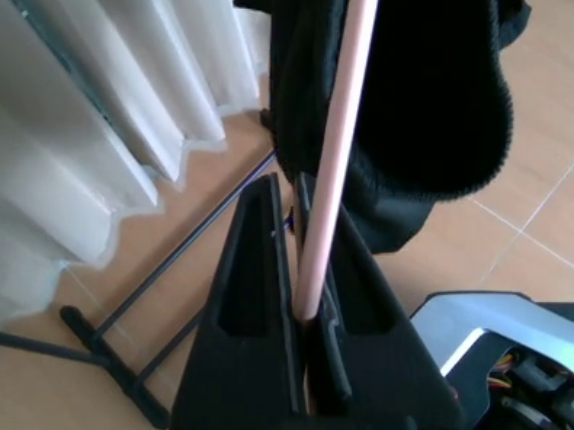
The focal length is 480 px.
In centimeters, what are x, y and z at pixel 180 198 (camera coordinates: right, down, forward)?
(-29.9, -4.7, 131.2)

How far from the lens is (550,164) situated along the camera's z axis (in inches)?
48.68

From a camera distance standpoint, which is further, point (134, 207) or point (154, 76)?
point (134, 207)

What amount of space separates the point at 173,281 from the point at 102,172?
33.1cm

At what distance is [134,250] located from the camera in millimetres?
1266

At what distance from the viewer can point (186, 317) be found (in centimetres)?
117.0

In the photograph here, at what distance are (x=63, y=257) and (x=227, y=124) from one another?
59.0 cm

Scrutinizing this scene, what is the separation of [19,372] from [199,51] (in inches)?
36.95

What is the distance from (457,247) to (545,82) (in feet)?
1.80

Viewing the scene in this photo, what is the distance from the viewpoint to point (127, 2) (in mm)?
861

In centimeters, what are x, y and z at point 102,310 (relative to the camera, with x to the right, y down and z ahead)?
(-48.3, 24.9, 120.7)

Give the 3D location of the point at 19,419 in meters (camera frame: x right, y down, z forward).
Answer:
(-0.663, 0.507, 1.123)

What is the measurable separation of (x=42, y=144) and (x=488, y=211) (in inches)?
41.37

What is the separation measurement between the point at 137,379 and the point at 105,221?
0.42 metres

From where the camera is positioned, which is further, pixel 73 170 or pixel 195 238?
pixel 195 238

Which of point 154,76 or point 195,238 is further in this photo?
point 195,238

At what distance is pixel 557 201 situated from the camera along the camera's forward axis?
3.931 ft

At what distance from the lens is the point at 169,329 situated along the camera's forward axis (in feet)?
3.82

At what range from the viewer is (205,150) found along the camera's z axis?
1365mm

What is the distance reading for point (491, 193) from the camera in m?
1.22

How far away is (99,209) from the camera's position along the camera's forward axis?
1215 millimetres
